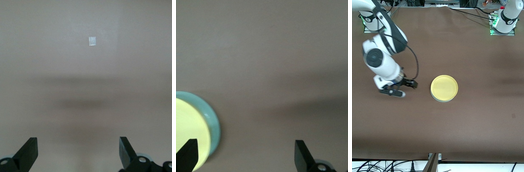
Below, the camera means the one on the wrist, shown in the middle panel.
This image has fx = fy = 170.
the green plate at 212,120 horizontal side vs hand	left
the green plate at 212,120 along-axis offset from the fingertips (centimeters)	20.0
